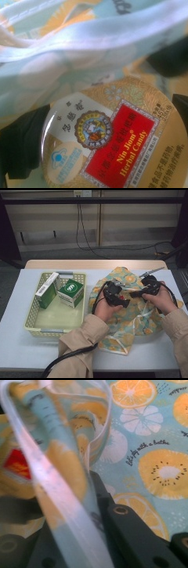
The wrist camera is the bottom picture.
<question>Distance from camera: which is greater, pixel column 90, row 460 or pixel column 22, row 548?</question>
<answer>Pixel column 90, row 460, by depth.</answer>
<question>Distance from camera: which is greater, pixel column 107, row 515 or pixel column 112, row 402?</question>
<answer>Pixel column 112, row 402, by depth.</answer>
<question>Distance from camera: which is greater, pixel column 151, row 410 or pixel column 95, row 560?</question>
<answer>Pixel column 151, row 410, by depth.</answer>
